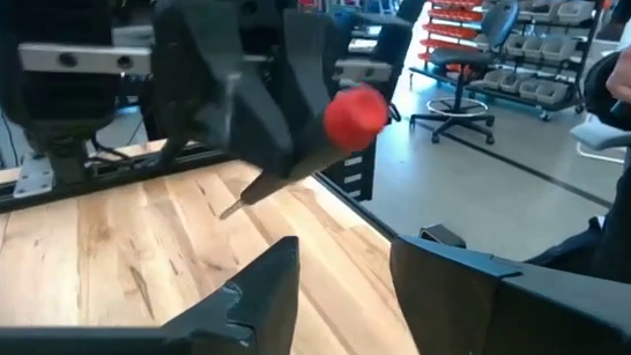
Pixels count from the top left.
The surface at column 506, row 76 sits 332.8 cm from the camera.
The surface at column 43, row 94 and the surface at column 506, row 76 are 375.3 cm apart.
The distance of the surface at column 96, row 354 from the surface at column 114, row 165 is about 70.6 cm.
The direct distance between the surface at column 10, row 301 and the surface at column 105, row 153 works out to 33.6 cm.
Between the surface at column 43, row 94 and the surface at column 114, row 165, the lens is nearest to the surface at column 43, row 94.
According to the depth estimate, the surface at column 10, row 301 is 40.6 cm from the camera.
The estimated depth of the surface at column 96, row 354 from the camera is 3.5 cm.
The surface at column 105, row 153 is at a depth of 68.5 cm.
